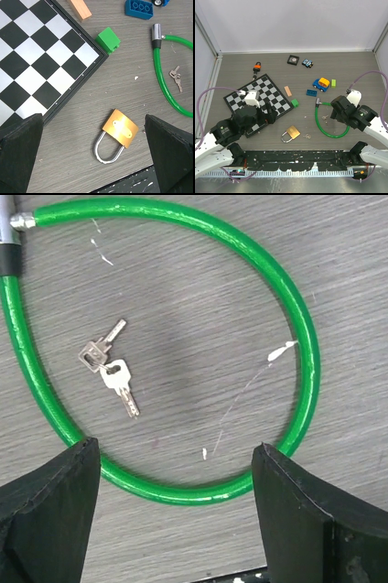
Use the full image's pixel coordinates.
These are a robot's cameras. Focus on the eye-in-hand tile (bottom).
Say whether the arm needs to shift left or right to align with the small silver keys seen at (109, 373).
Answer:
Confirmed: left.
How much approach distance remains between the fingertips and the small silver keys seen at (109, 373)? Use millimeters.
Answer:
105 mm ahead.
